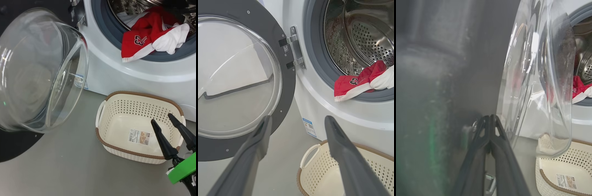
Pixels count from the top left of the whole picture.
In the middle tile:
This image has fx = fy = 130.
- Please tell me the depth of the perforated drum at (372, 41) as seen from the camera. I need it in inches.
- I'd estimate 21.4 in.
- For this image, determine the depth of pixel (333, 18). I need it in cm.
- It's 52.6 cm away.
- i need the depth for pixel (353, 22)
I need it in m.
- About 0.545 m from the camera.
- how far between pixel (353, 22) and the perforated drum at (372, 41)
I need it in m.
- About 0.110 m apart.
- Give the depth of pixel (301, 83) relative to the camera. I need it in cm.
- The depth is 49.3 cm.
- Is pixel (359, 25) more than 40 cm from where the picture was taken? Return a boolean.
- true
